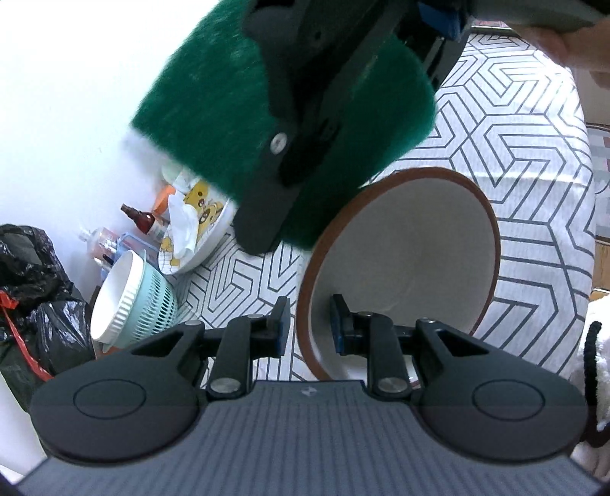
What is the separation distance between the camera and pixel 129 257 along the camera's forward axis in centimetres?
36.5

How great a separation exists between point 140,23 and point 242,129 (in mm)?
702

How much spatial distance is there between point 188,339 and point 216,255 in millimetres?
323

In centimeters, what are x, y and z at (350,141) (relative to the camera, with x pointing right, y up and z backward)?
(1.5, 3.3, -9.5)

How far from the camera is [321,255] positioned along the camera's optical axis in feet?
0.343

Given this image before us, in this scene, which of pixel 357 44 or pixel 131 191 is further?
pixel 131 191

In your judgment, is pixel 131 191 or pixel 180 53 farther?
pixel 131 191

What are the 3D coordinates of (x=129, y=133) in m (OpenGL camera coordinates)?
(-0.392, 0.224, -0.508)

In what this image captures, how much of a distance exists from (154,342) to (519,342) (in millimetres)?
180

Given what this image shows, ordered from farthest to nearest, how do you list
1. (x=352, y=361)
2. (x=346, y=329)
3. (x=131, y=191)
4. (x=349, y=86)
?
(x=131, y=191)
(x=352, y=361)
(x=346, y=329)
(x=349, y=86)

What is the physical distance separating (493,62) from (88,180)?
721 millimetres

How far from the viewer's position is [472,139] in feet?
0.703

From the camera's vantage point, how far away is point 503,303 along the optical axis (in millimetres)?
142

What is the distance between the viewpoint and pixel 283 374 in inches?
8.59

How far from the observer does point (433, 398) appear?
0.168 ft

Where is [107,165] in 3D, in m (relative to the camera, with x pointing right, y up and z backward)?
(-0.429, 0.151, -0.486)

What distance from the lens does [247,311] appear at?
0.287 m

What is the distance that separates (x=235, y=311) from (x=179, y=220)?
22.8 centimetres

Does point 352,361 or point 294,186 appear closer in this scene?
point 294,186

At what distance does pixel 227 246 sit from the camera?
1.249 ft

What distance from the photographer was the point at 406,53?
0.085 meters

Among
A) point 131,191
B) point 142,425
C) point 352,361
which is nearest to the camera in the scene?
point 142,425
